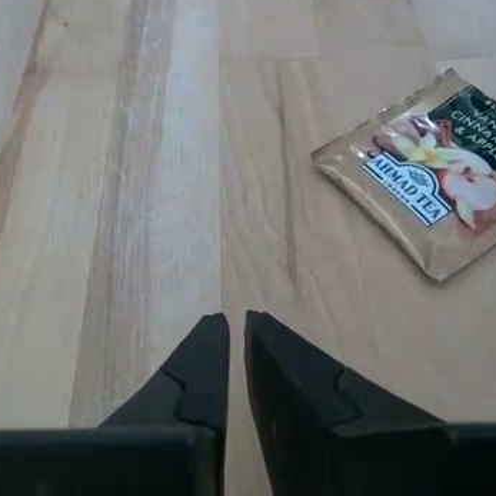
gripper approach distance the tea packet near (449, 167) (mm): 65
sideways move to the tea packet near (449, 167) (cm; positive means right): 8
